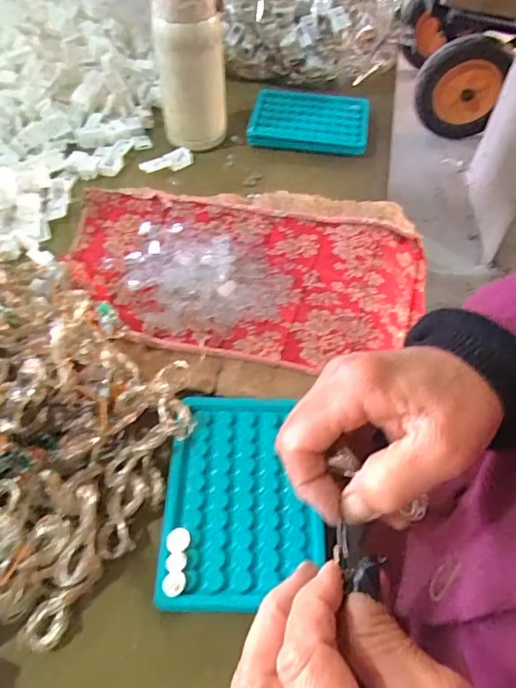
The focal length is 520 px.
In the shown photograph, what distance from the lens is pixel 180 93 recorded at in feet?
1.698

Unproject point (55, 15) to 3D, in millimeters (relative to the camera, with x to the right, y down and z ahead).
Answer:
(-241, -391, 605)

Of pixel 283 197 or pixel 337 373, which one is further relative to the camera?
pixel 283 197

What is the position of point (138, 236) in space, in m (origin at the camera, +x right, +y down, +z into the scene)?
(-0.111, -0.100, 0.479)

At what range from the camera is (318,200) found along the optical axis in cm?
50.1

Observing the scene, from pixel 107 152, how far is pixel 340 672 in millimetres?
534

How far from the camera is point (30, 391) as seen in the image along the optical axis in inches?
12.79

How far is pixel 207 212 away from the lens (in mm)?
492

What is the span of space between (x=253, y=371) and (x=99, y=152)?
1.106 ft

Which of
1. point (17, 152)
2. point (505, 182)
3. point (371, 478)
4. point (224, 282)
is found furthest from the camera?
point (505, 182)

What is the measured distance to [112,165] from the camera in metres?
0.552

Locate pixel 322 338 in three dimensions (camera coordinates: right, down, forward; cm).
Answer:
(5.1, -0.5, 40.9)

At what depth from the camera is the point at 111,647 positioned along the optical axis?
0.291 metres

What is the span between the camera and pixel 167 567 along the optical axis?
0.981 ft

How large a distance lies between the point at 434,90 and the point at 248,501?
169.3 cm

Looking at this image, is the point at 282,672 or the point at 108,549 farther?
the point at 108,549

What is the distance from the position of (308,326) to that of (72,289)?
195mm

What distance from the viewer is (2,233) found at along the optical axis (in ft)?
1.555

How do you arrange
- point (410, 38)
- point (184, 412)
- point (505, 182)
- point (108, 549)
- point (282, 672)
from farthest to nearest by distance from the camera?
1. point (505, 182)
2. point (410, 38)
3. point (184, 412)
4. point (108, 549)
5. point (282, 672)

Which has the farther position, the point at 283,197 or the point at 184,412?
the point at 283,197

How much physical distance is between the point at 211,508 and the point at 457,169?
1.655 metres

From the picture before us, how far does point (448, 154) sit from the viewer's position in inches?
66.81

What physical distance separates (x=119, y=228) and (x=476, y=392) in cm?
36.0
